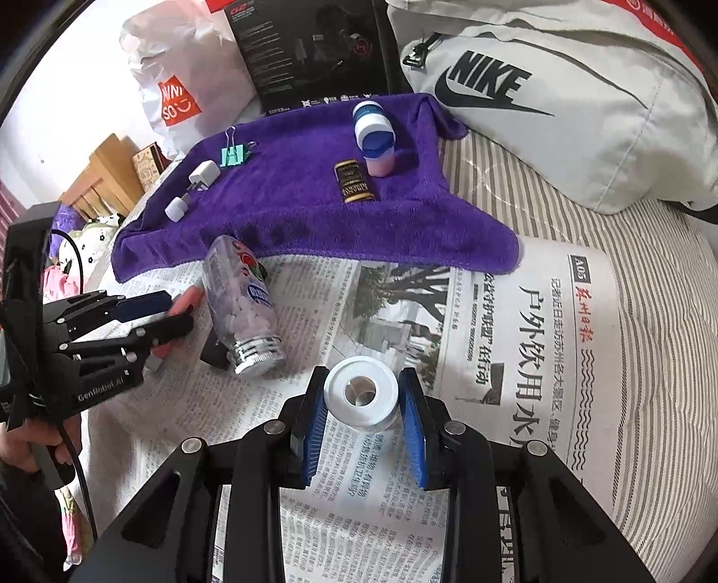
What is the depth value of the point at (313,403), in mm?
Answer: Roughly 91 mm
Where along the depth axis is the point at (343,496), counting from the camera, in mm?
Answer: Roughly 107 mm
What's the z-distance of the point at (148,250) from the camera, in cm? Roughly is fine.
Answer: Roughly 21 cm
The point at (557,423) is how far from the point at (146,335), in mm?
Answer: Roughly 238 mm
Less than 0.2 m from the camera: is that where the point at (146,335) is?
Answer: Yes
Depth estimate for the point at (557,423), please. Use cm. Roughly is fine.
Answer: Roughly 11 cm
